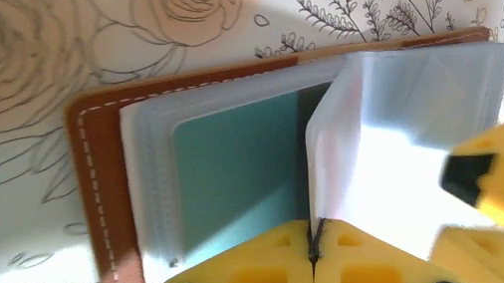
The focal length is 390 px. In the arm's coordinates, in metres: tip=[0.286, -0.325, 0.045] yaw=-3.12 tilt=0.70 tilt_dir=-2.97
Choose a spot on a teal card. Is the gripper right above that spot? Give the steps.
Teal card: pixel (240, 155)
Going straight down, the gripper lands at: (258, 197)
Error right in the picture ≈ -0.005 m
Error up in the picture ≈ 0.015 m
Picture right, in the arm's axes = (cos(yaw), sin(yaw)) = (cos(-3.12), sin(-3.12)) = (-1.000, -0.022)
Picture up, in the arm's axes = (-sin(yaw), cos(yaw)) = (0.022, -1.000)
Move = error right × picture right + error up × picture up = -0.005 × (-1.000, -0.022) + 0.015 × (0.022, -1.000) = (0.005, -0.015) m
New position = tip + move = (0.286, -0.325) + (0.005, -0.015) = (0.291, -0.340) m
Length of the move = √(0.005² + (-0.015)²) = 0.016 m
Lined up (within 0.02 m)? 0.016 < 0.02, so yes
